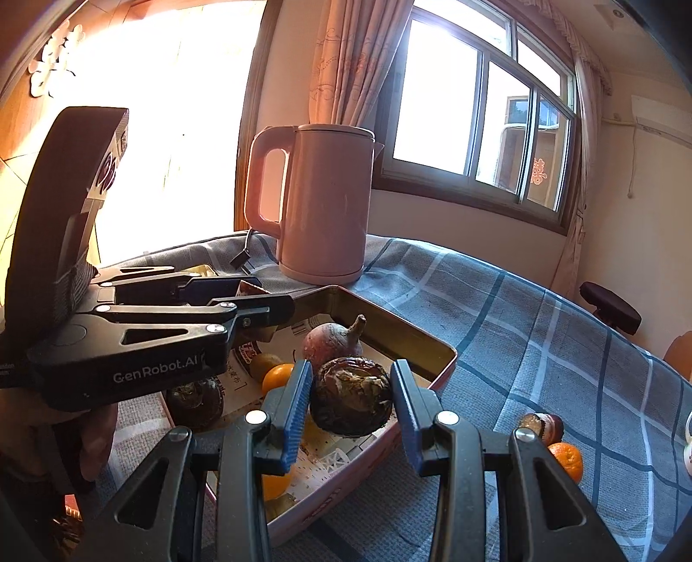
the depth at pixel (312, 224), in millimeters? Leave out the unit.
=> 358
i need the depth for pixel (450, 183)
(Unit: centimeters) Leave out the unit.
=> 123.2
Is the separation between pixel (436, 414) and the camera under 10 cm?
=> Yep.
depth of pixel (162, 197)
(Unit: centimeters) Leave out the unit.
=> 86.2
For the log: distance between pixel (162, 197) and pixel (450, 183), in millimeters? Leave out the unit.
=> 1382
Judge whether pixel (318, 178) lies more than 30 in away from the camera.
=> Nope.
